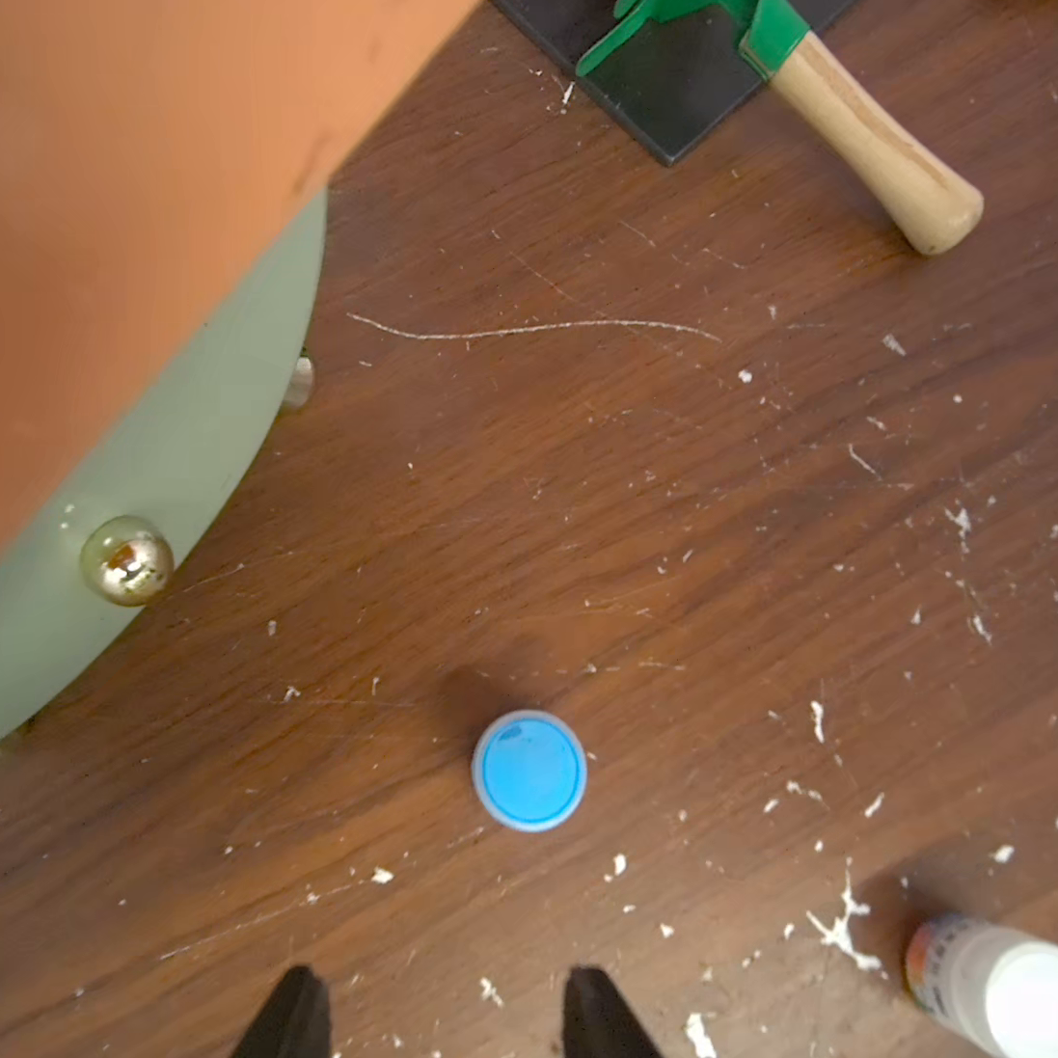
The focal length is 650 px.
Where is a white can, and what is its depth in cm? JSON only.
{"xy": [998, 986], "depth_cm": 18.3}
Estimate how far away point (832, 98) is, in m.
0.24
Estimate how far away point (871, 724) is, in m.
0.23
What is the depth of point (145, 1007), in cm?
21.4
